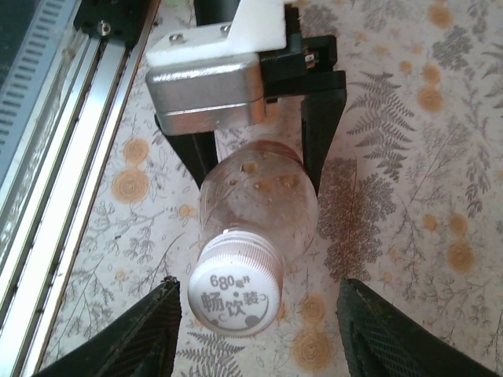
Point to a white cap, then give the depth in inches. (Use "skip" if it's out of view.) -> (237, 294), 4 inches
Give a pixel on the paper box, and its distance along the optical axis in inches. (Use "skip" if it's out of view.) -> skip
